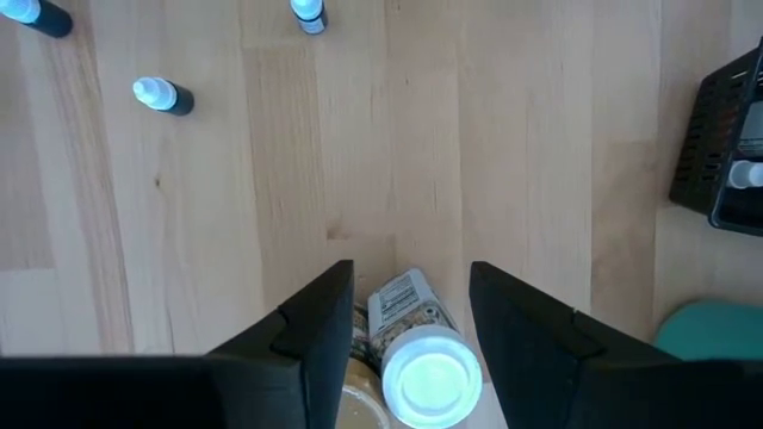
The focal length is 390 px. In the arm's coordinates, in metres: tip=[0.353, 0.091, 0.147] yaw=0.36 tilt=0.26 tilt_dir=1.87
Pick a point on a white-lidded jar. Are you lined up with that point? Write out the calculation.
White-lidded jar: pixel (430, 364)
Going straight down, the gripper lands at: (391, 217)
Gap right in the picture ≈ 0.012 m
Gap up in the picture ≈ -0.053 m
Picture right, in the arm's axes = (cos(yaw), sin(yaw)) = (cos(0.36), sin(0.36)) = (0.936, 0.352)
Picture up, in the arm's axes = (-sin(yaw), cos(yaw)) = (-0.352, 0.936)
Move = gap right · picture right + gap up · picture up = 0.012 · (0.936, 0.352) + (-0.053) · (-0.352, 0.936) = (0.030, -0.045) m
Target = tip + move = (0.353, 0.091) + (0.030, -0.045) = (0.383, 0.046) m
Length of the move = √(0.030² + (-0.045)²) = 0.054 m
Lined up (within 0.02 m)? 0.054 ≥ 0.02, so no
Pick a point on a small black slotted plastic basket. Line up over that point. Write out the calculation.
Small black slotted plastic basket: pixel (717, 147)
Going straight down, the gripper lands at: (391, 217)
Gap right in the picture ≈ 0.196 m
Gap up in the picture ≈ 0.048 m
Picture right, in the arm's axes = (cos(yaw), sin(yaw)) = (cos(0.36), sin(0.36)) = (0.936, 0.352)
Picture up, in the arm's axes = (-sin(yaw), cos(yaw)) = (-0.352, 0.936)
Move = gap right · picture right + gap up · picture up = 0.196 · (0.936, 0.352) + 0.048 · (-0.352, 0.936) = (0.167, 0.114) m
Target = tip + move = (0.353, 0.091) + (0.167, 0.114) = (0.520, 0.205) m
Length of the move = √(0.167² + 0.114²) = 0.202 m
Lined up already (within 0.02 m)? 0.202 ≥ 0.02, so no
